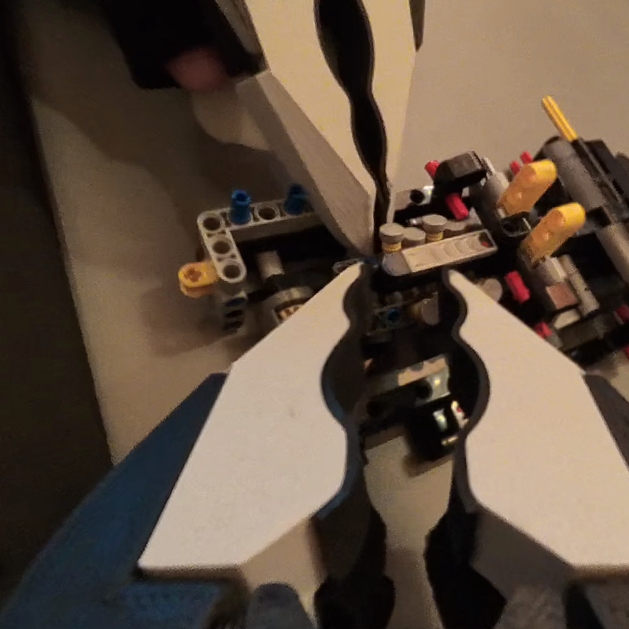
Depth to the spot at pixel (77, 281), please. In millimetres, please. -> Approx. 172 millimetres
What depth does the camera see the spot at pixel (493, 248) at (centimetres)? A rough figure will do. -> Approx. 15 centimetres
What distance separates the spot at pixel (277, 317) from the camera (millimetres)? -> Approx. 157 millimetres
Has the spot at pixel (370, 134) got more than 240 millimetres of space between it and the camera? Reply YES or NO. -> NO
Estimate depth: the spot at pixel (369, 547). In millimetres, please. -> Approx. 152 millimetres
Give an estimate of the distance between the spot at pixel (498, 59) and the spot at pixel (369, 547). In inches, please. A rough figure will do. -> Approx. 10 inches
